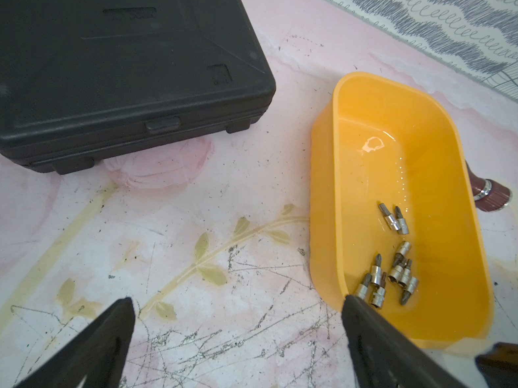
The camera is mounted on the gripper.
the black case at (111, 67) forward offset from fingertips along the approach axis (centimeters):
13
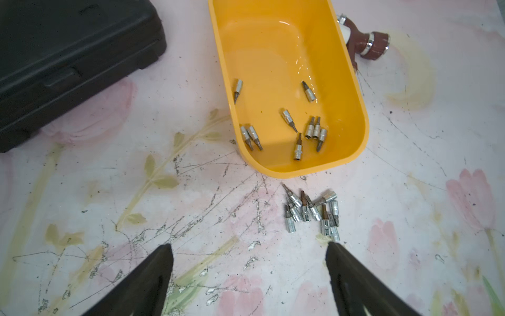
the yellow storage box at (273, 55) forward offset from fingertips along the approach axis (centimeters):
25
